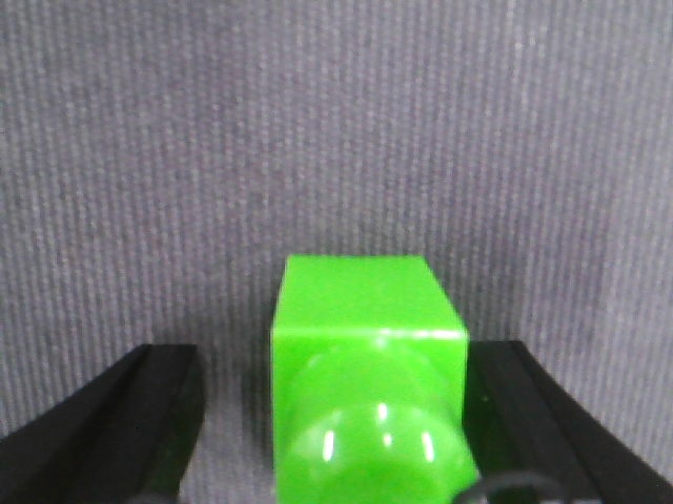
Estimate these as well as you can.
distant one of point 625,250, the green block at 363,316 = point 625,250
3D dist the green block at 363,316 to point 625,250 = 6 centimeters
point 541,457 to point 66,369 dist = 10 centimeters
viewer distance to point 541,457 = 7 centimeters
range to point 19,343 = 12 centimeters
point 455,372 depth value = 9 centimeters
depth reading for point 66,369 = 12 centimeters
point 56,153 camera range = 11 centimeters
